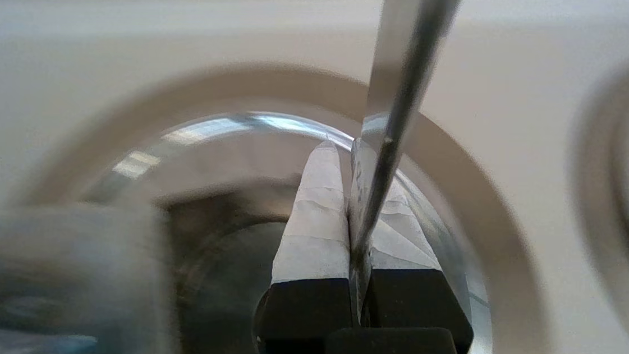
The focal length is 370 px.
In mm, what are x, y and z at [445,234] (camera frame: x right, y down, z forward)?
(80, 35, 224)

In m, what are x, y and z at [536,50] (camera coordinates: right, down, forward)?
(0.174, -0.099, 0.285)

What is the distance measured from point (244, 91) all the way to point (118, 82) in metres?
0.094

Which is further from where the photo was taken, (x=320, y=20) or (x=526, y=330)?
(x=320, y=20)

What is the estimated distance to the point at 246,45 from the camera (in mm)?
280

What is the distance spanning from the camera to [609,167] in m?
0.247

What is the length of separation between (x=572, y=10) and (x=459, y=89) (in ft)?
0.401

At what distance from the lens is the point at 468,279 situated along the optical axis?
0.214 meters

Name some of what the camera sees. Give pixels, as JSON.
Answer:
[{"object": "stainless lid", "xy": [357, 174]}, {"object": "upright hooked ladle handle", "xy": [412, 51]}]

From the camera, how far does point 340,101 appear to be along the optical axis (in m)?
0.263

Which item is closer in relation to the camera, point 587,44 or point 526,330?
point 526,330

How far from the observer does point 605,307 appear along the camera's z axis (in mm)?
212

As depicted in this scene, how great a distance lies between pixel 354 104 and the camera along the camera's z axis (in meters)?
0.262

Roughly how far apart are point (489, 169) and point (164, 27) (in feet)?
0.856

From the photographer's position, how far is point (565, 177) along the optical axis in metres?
0.245

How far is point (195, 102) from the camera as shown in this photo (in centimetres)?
25.7

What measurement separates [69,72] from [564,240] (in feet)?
1.188
